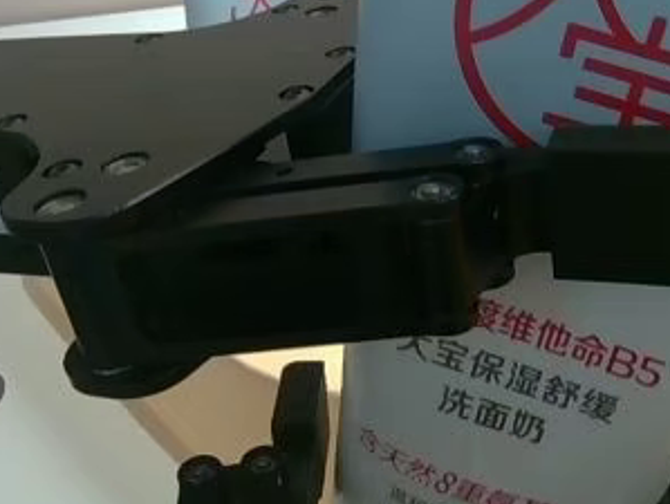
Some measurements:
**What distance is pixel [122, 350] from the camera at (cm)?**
10.7

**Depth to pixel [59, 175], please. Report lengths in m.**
0.109

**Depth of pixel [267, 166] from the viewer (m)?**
0.108

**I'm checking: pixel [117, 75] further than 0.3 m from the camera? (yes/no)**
No

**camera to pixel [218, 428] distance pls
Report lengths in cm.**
31.2

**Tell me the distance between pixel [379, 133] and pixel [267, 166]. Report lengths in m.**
0.015

